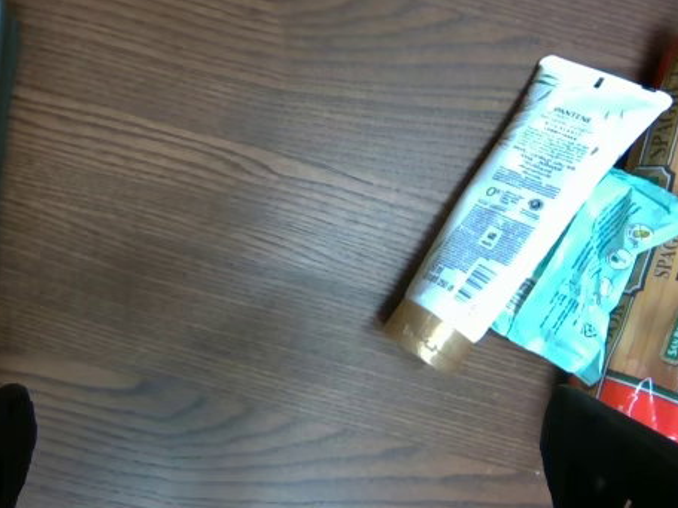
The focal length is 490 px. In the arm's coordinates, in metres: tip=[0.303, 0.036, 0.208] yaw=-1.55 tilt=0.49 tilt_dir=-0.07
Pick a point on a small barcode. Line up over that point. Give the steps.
Small barcode: at (480, 275)
Where the gripper would land: (261, 305)
Error right in the picture ≈ 0.123 m
Error up in the picture ≈ 0.021 m
Picture right, in the arm's axes = (cos(yaw), sin(yaw)) = (cos(-1.55), sin(-1.55)) = (0.021, -1.000)
Picture up, in the arm's axes = (-sin(yaw), cos(yaw)) = (1.000, 0.021)
Move = error right * picture right + error up * picture up = 0.123 * (0.021, -1.000) + 0.021 * (1.000, 0.021) = (0.024, -0.123) m
New position = tip + move = (0.303, 0.036) + (0.024, -0.123) = (0.327, -0.087) m
Length of the move = sqrt(0.024^2 + (-0.123)^2) = 0.125 m
Lined up before the move (within 0.02 m)? 0.125 >= 0.02, so no
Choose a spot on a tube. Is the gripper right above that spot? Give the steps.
Tube: at (586, 113)
Where the gripper would land: (261, 305)
Error right in the picture ≈ 0.193 m
Error up in the picture ≈ 0.119 m
Picture right, in the arm's axes = (cos(yaw), sin(yaw)) = (cos(-1.55), sin(-1.55)) = (0.021, -1.000)
Picture up, in the arm's axes = (-sin(yaw), cos(yaw)) = (1.000, 0.021)
Move = error right * picture right + error up * picture up = 0.193 * (0.021, -1.000) + 0.119 * (1.000, 0.021) = (0.123, -0.191) m
New position = tip + move = (0.303, 0.036) + (0.123, -0.191) = (0.426, -0.155) m
Length of the move = sqrt(0.123^2 + (-0.191)^2) = 0.227 m
Lined up (within 0.02 m)? 0.227 >= 0.02, so no
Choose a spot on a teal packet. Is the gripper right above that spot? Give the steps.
Teal packet: at (632, 216)
Where the gripper would land: (261, 305)
Error right in the picture ≈ 0.214 m
Error up in the picture ≈ 0.058 m
Picture right, in the arm's axes = (cos(yaw), sin(yaw)) = (cos(-1.55), sin(-1.55)) = (0.021, -1.000)
Picture up, in the arm's axes = (-sin(yaw), cos(yaw)) = (1.000, 0.021)
Move = error right * picture right + error up * picture up = 0.214 * (0.021, -1.000) + 0.058 * (1.000, 0.021) = (0.062, -0.213) m
New position = tip + move = (0.303, 0.036) + (0.062, -0.213) = (0.365, -0.177) m
Length of the move = sqrt(0.062^2 + (-0.213)^2) = 0.222 m
Lined up (within 0.02 m)? 0.222 >= 0.02, so no
